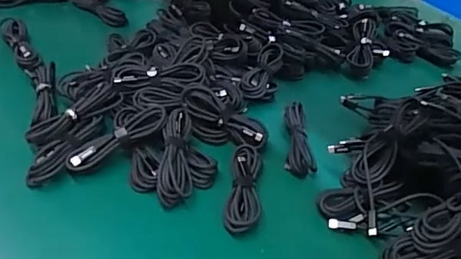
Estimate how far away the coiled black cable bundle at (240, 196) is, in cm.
49.6
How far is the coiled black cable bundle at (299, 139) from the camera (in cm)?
56.2
